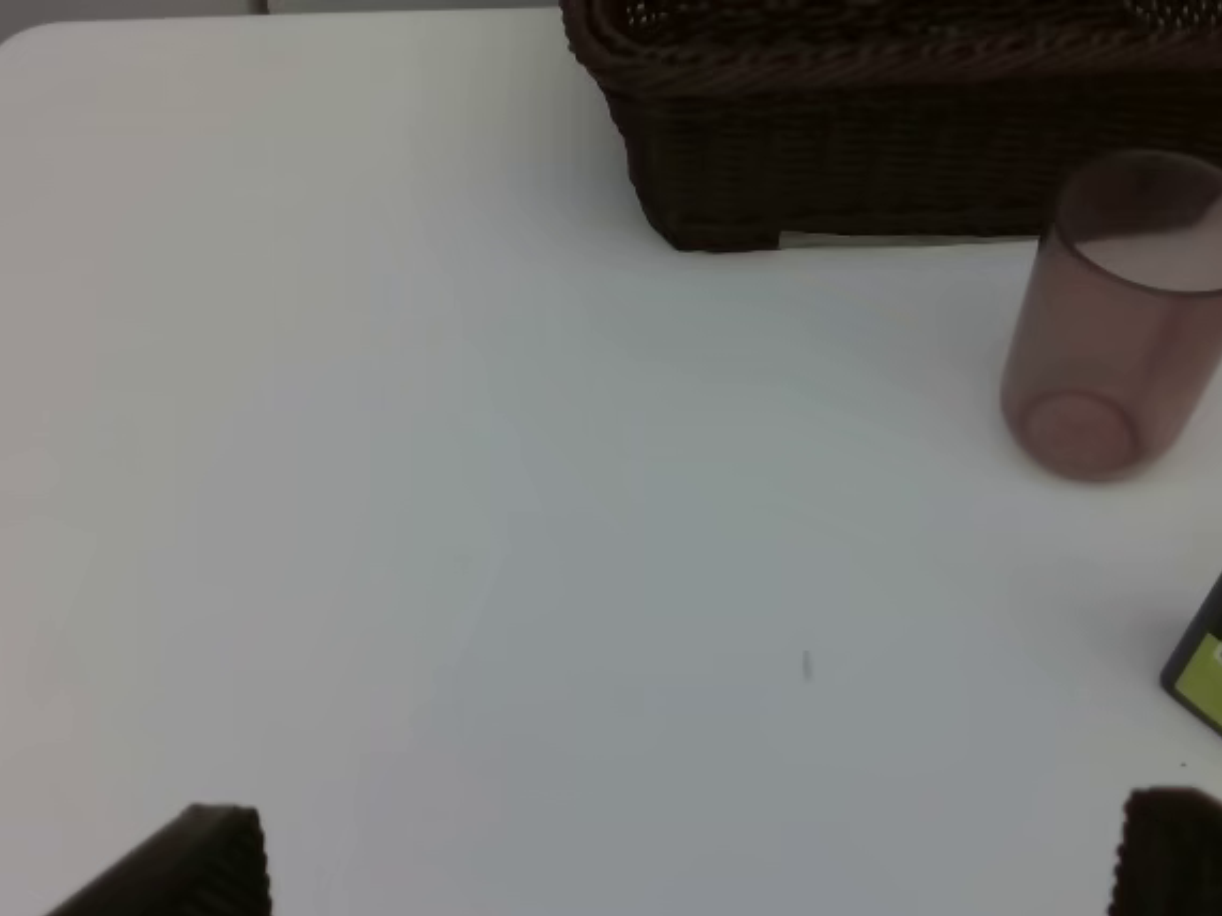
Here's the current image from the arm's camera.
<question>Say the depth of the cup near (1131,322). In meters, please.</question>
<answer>~0.415 m</answer>
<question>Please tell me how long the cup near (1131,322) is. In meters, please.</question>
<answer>~0.115 m</answer>
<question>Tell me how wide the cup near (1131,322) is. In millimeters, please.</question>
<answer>~67 mm</answer>
